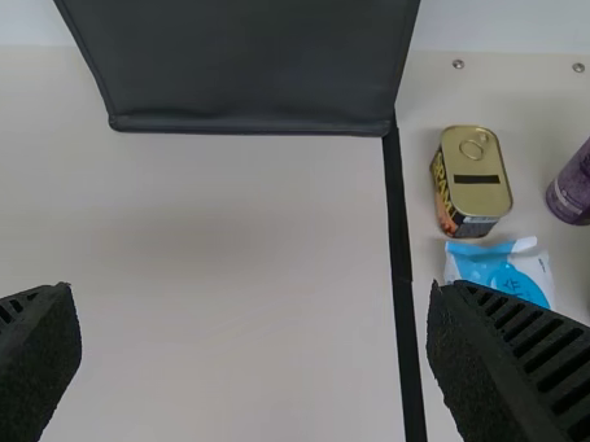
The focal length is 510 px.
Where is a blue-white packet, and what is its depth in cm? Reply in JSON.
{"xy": [512, 267], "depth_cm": 42.2}
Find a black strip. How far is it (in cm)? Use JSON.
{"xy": [394, 180], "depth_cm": 52.0}
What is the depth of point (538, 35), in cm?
58.0
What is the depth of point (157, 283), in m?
0.47
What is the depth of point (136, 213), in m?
0.50
